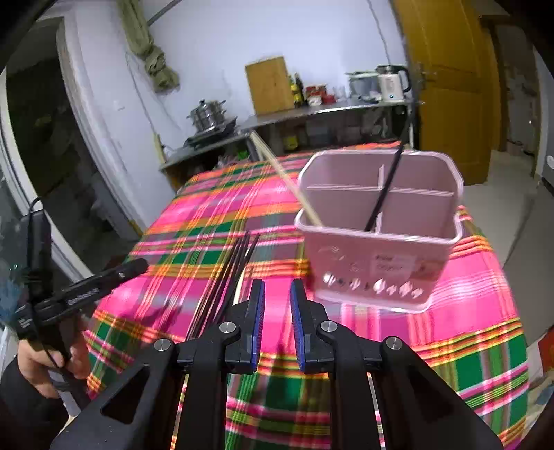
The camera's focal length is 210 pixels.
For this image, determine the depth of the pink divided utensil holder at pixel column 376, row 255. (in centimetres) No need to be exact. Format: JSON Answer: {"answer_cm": 16}
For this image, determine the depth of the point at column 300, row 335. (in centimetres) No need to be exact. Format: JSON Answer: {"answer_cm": 8}
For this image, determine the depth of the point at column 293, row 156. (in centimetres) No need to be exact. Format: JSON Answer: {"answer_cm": 61}
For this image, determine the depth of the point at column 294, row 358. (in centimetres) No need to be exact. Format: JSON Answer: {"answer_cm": 19}
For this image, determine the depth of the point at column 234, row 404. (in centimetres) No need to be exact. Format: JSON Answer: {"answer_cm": 17}
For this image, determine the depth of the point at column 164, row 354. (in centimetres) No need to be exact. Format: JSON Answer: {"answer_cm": 6}
